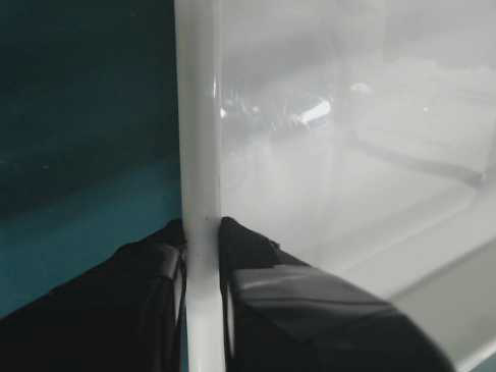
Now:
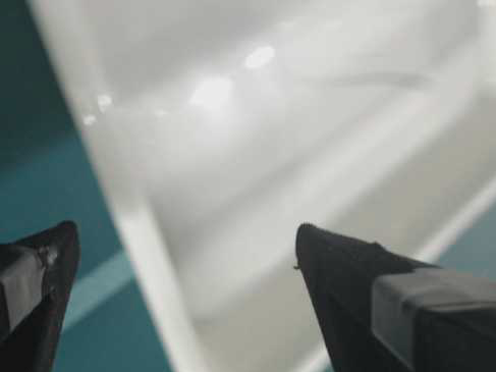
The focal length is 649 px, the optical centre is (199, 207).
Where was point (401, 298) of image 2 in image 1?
on the gripper
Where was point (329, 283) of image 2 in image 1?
on the gripper
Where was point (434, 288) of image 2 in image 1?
on the gripper
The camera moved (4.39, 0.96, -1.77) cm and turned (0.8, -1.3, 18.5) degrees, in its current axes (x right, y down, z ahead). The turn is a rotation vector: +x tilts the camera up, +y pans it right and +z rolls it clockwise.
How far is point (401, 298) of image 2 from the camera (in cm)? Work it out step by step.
Match in image 1: it moves with the camera, so can't triangulate
Depth by eye: about 10.0 cm
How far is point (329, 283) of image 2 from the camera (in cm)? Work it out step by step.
Match in image 1: it moves with the camera, so can't triangulate
Depth by eye: about 13.9 cm
